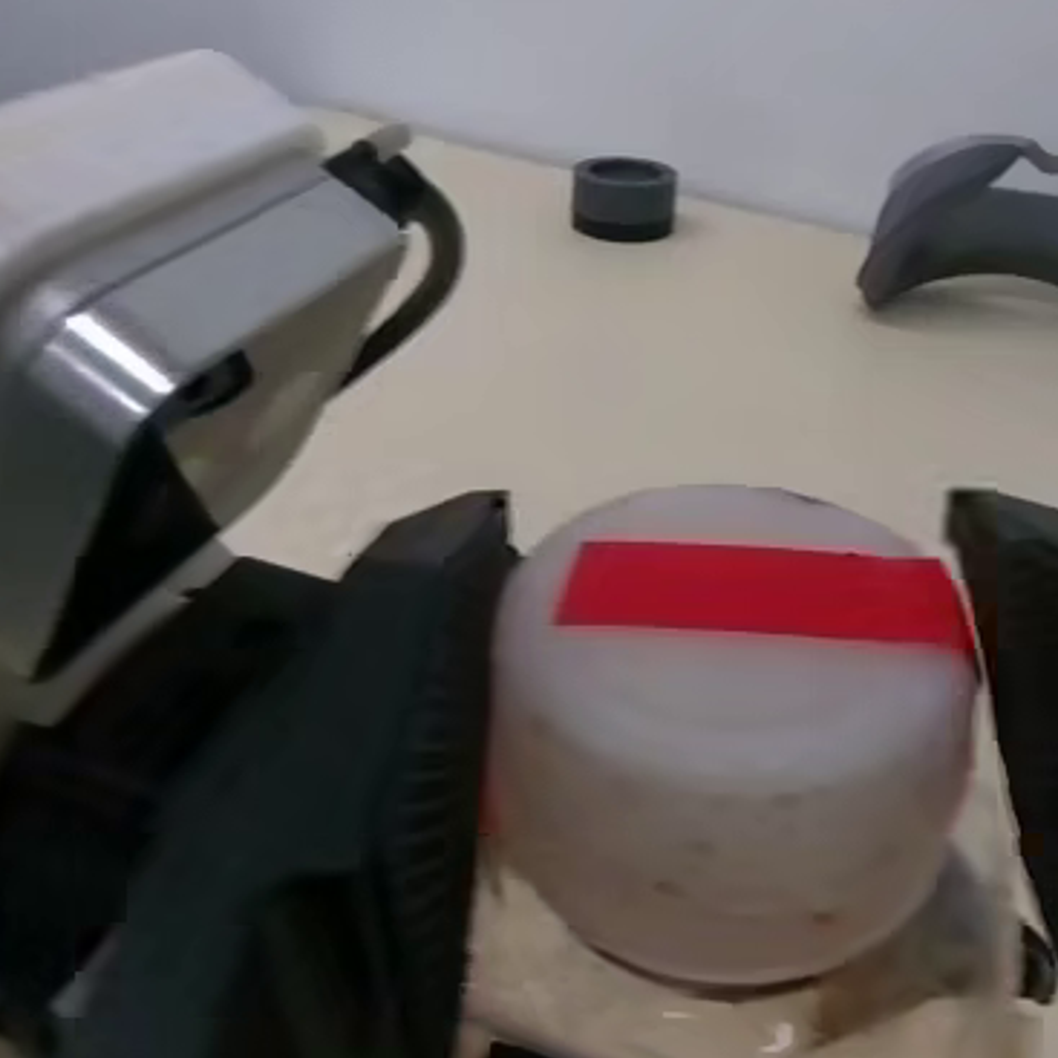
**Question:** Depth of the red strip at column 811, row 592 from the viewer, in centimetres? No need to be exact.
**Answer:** 9

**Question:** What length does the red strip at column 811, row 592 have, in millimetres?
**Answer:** 32

